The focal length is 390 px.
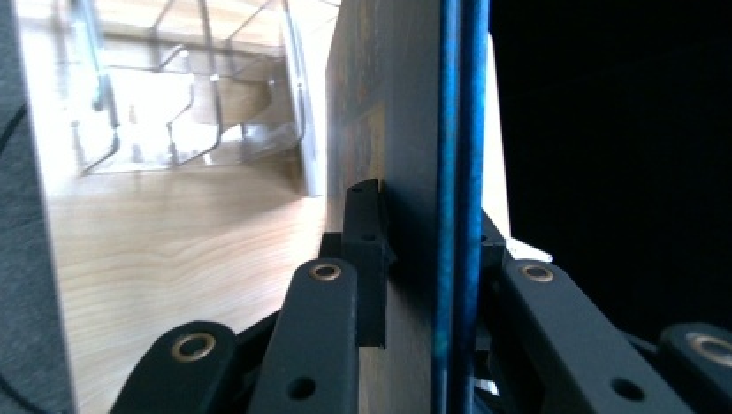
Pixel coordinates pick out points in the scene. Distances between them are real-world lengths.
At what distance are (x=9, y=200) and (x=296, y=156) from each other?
2.295 feet

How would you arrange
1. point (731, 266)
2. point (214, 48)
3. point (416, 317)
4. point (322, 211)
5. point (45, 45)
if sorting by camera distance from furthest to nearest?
point (731, 266), point (322, 211), point (214, 48), point (45, 45), point (416, 317)

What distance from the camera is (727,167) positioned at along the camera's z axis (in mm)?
946

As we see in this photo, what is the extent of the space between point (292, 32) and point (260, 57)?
0.439 feet

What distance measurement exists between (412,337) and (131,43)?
424 mm

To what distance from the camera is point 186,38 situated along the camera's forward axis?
411mm

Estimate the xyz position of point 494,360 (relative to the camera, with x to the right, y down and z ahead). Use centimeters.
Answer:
(2.5, 3.0, 7.5)

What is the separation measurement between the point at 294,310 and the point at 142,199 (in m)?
0.376

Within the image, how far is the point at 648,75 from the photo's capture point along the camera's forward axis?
42.79 inches

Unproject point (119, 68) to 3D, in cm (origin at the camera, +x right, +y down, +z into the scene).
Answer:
(-23.7, -13.3, 36.7)

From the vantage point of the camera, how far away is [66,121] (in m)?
0.339

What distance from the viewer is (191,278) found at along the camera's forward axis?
0.405 m

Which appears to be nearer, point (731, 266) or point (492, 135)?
point (492, 135)

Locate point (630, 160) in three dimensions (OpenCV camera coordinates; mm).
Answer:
(799, -142, 1148)

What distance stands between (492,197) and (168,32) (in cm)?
66.2

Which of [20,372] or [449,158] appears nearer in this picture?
[449,158]

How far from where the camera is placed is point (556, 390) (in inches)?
2.11

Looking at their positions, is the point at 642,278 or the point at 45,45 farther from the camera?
the point at 642,278

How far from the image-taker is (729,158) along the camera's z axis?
94.2 cm

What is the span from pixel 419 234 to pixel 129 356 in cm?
39.6

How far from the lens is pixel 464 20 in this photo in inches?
2.59

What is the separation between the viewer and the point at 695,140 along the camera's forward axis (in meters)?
0.998

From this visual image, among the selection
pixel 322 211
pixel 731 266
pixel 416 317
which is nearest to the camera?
pixel 416 317
